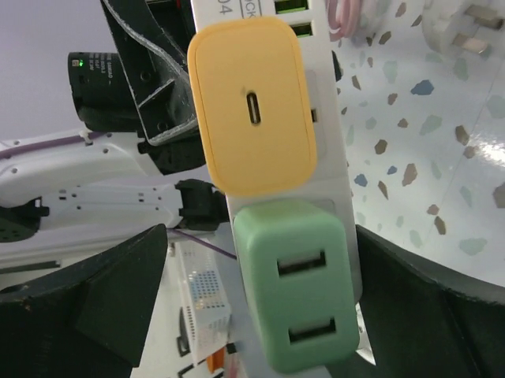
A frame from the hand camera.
<question>Given a maximum fingertip travel of 7 centimeters, is the yellow plug seen at [245, 62] out of reach of the gripper?
1) No
2) Yes</question>
<answer>2</answer>
<question>which way does the square green plug seen at [289, 242] move in the image to get to the yellow plug seen at [245, 62], up or down?
1) down
2) up</question>
<answer>2</answer>
